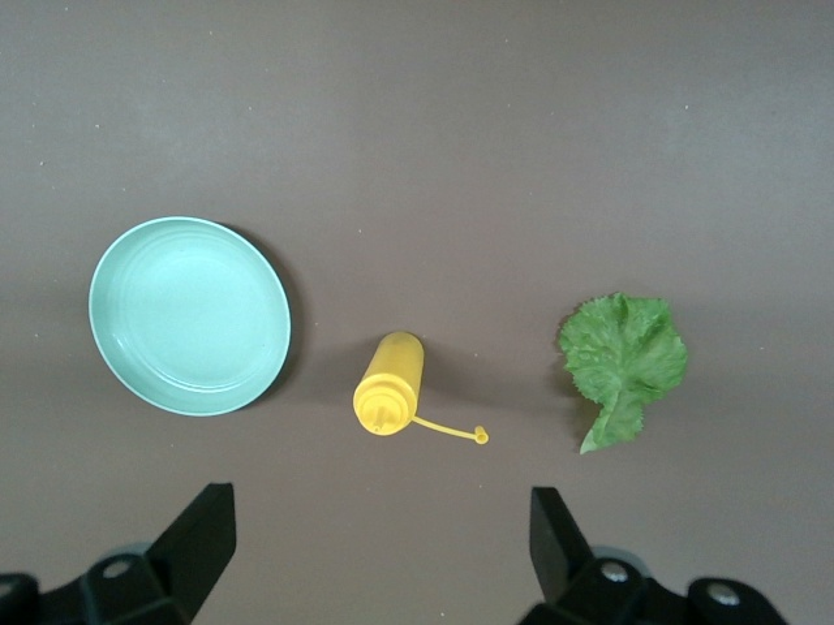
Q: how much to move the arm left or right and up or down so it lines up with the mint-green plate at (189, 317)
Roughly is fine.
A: 22 centimeters to the left; 2 centimeters up
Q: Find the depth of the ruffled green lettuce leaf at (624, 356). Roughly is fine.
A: 49 centimeters
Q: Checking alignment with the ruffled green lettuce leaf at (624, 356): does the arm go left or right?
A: right
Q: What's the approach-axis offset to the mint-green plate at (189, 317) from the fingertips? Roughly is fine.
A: 35 centimeters
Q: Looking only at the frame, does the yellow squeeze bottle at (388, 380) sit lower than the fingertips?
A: no
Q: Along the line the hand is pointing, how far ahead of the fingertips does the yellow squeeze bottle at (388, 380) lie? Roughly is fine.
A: 21 centimeters
